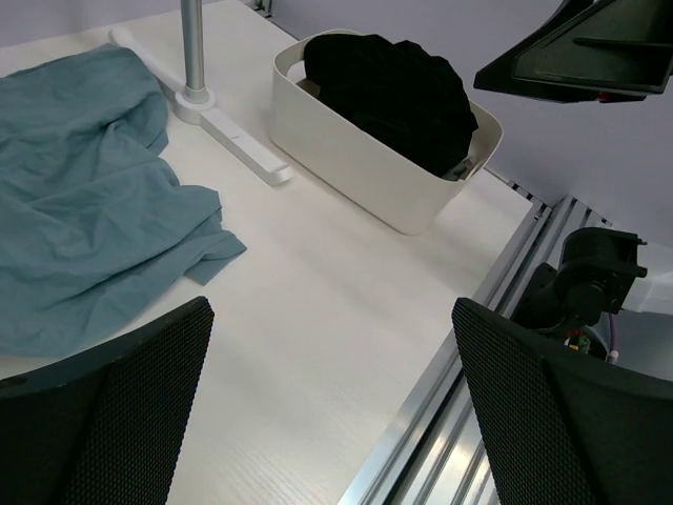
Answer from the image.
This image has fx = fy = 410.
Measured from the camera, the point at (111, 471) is 8.5 cm away.
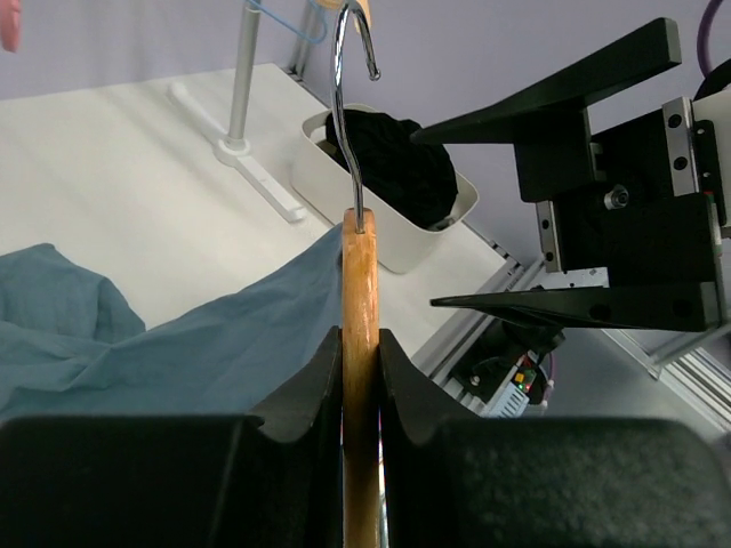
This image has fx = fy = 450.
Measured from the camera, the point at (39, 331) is 46.5 cm away.
